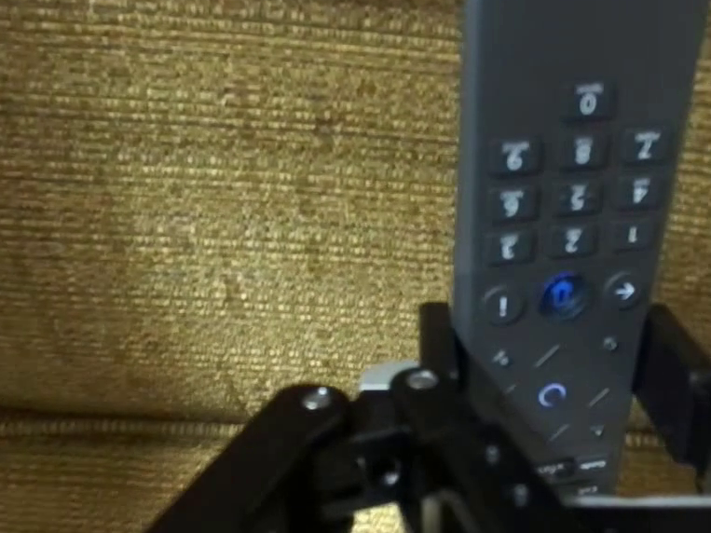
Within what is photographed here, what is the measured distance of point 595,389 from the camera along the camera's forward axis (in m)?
0.152

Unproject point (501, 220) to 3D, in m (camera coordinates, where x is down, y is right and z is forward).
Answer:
(-0.009, 0.029, 0.132)

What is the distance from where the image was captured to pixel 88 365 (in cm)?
26.6

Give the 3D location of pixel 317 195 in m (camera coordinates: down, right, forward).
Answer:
(-0.023, -0.012, 0.222)

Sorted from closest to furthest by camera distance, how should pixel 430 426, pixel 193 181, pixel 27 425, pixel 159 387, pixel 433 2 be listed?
pixel 430 426, pixel 433 2, pixel 193 181, pixel 159 387, pixel 27 425

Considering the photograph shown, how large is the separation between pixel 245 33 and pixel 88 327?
0.401 ft

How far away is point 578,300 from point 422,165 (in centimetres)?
8.6

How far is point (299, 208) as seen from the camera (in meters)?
0.225

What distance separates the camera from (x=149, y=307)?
24.8 cm

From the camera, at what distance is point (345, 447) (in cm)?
11.4

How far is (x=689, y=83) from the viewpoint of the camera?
123 millimetres

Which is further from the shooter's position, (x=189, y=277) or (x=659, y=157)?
(x=189, y=277)

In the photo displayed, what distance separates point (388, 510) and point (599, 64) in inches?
7.80

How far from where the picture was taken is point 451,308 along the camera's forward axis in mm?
146

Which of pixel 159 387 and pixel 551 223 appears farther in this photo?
pixel 159 387

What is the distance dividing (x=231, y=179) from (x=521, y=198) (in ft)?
0.385

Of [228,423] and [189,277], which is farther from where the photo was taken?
[228,423]

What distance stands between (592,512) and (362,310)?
153 mm

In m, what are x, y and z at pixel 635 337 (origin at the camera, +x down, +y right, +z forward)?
(0.016, 0.062, 0.148)

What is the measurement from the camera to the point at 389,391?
0.406 feet

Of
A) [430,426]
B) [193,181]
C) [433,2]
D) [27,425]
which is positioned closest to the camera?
[430,426]

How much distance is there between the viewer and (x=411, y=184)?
0.217 metres

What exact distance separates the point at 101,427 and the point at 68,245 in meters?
0.086
